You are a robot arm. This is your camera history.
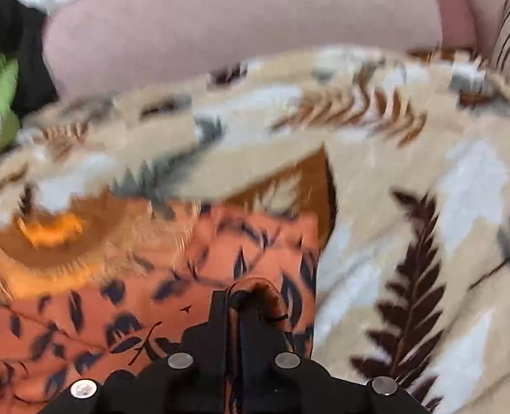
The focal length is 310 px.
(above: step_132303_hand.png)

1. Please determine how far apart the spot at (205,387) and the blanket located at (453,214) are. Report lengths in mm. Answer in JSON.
{"answer_mm": 228}
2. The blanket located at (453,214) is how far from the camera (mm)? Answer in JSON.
{"answer_mm": 214}
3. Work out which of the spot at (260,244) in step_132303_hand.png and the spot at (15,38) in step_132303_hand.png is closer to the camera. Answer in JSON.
{"answer": "spot at (260,244) in step_132303_hand.png"}
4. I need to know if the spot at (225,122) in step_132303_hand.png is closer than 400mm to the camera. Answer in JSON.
{"answer": true}
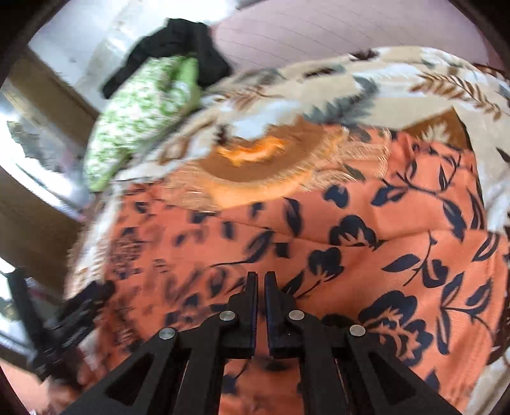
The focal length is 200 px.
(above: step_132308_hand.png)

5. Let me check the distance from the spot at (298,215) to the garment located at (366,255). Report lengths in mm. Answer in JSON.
{"answer_mm": 63}
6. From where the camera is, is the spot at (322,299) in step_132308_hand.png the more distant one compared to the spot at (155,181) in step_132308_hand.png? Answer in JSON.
{"answer": false}
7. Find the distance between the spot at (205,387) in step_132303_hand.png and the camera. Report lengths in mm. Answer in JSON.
{"answer_mm": 68}
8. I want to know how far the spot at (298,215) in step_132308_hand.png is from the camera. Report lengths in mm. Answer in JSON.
{"answer_mm": 153}
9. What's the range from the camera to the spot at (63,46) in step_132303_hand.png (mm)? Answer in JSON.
{"answer_mm": 385}
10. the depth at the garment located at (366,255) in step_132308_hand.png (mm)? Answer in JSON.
{"answer_mm": 107}
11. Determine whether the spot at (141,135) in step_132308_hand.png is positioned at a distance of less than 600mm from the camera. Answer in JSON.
{"answer": true}
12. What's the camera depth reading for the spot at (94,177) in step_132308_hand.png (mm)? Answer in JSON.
{"answer_mm": 458}
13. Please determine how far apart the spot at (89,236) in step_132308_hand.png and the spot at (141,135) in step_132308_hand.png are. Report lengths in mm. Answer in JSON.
{"answer_mm": 377}
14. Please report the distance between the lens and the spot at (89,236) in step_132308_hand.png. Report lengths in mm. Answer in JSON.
{"answer_mm": 461}
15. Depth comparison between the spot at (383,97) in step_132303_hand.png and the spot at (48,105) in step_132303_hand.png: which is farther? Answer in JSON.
{"answer": "spot at (48,105) in step_132303_hand.png"}
